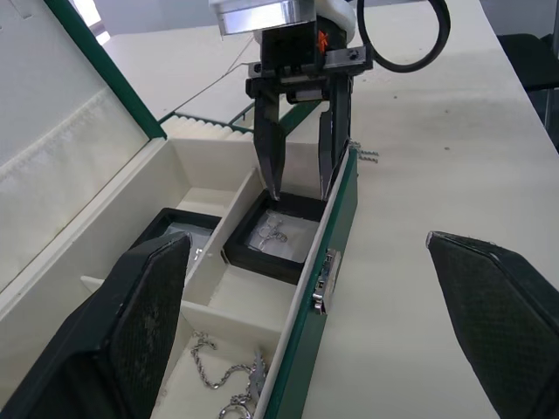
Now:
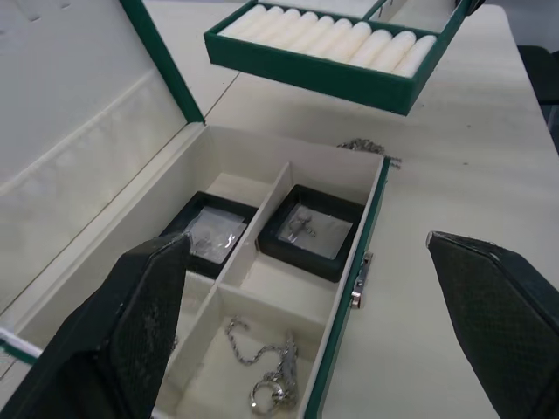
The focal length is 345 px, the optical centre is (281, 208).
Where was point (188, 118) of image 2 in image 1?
[149, 134]
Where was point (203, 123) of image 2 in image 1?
[164, 138]
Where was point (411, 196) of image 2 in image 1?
[389, 189]
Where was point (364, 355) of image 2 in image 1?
[342, 365]
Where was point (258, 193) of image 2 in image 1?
[225, 202]
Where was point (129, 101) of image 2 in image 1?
[80, 122]
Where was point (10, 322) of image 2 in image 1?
out of view
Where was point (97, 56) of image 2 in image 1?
[38, 78]
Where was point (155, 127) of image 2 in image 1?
[111, 146]
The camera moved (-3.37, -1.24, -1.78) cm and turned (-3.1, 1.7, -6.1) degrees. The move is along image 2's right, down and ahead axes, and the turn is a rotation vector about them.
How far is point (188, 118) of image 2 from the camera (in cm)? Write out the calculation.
In image 1: (149, 134)
Lens distortion: small
Without the rotation = (149, 134) rotated by (3.1, -1.7, 6.1) degrees = (145, 99)
Parallax in x = 145 - 188 = -43 px
Pixels from centre = 145 - 281 = -136 px
Depth = (focal length · move right - pixels from centre · move ahead) / parallax = (345 · (-3.37) - (-136) · (-1.78)) / (-43) = (-1162.65 - 242.08) / (-43) = -1404.73 / (-43) = 32.7 cm
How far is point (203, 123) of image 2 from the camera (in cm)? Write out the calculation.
In image 1: (164, 138)
Lens distortion: small
Without the rotation = (164, 138) rotated by (3.1, -1.7, 6.1) degrees = (160, 105)
Parallax in x = 160 - 203 = -43 px
Pixels from centre = 160 - 281 = -121 px
Depth = (focal length · move right - pixels from centre · move ahead) / parallax = (345 · (-3.37) - (-121) · (-1.78)) / (-43) = (-1162.65 - 215.38) / (-43) = -1378.03 / (-43) = 32.0 cm
